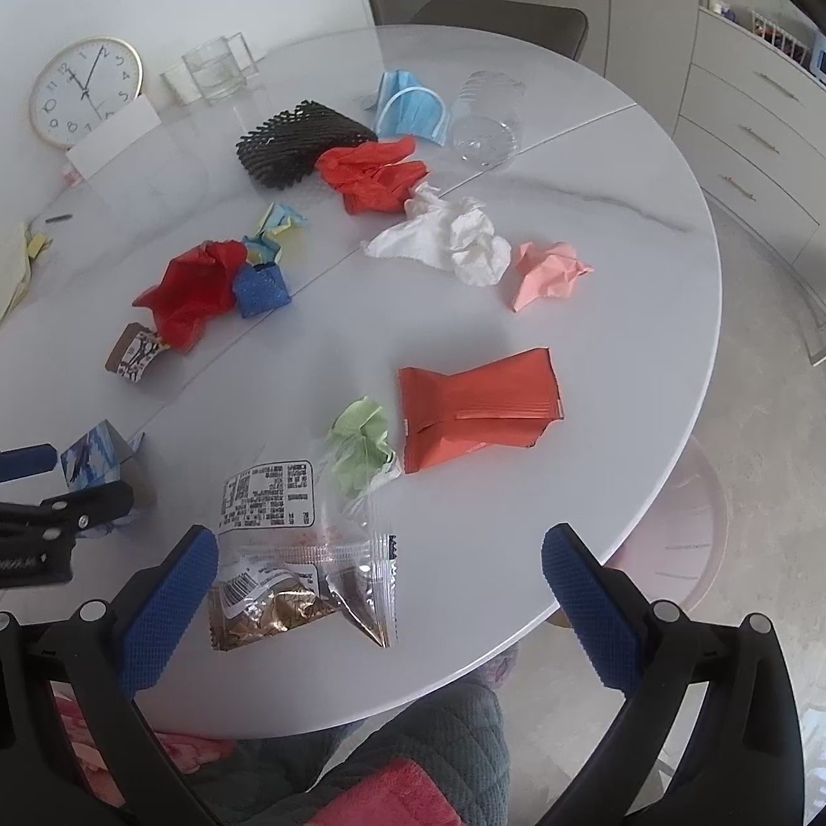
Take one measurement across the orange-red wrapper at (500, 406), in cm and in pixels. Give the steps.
Physical size ~ 7.9 cm
Edge pixels: (404, 421), (560, 398)
Size in the image = sqrt((560 - 404)**2 + (421 - 398)**2) = 158 px
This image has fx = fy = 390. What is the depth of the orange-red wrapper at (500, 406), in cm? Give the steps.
Distance from the camera = focal length * physical size / size in the image = 390 * 7.9 / 158 = 19.5 cm
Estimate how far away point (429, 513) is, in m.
0.19
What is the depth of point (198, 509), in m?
0.21
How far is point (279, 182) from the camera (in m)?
0.29
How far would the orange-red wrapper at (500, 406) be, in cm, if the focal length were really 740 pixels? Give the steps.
Distance from the camera = focal length * physical size / size in the image = 740 * 7.9 / 158 = 37.0 cm
